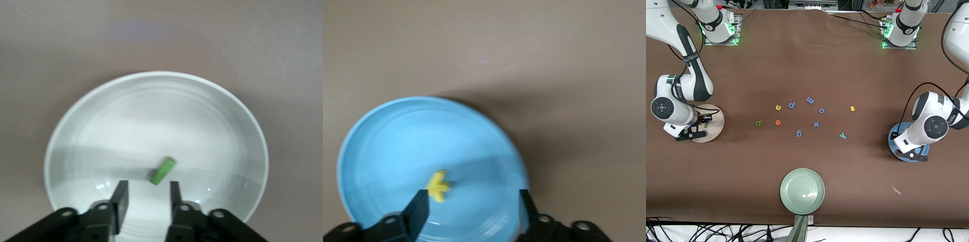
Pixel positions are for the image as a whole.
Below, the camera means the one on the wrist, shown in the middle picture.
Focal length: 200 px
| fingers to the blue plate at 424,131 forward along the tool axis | 4.8 centimeters |
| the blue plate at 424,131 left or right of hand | left |
